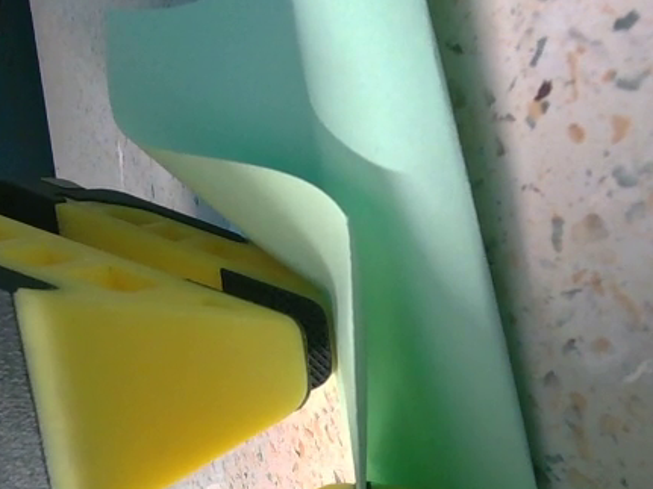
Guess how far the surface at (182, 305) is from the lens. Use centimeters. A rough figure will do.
It's about 9 cm away.

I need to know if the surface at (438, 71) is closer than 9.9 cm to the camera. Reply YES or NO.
YES

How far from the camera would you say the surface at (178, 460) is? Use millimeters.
About 84 mm.

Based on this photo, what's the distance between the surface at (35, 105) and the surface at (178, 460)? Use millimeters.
About 554 mm, straight-line.

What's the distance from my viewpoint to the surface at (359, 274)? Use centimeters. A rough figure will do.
I'd say 9 cm.

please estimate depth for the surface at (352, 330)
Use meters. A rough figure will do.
The surface at (352, 330) sits about 0.09 m away.

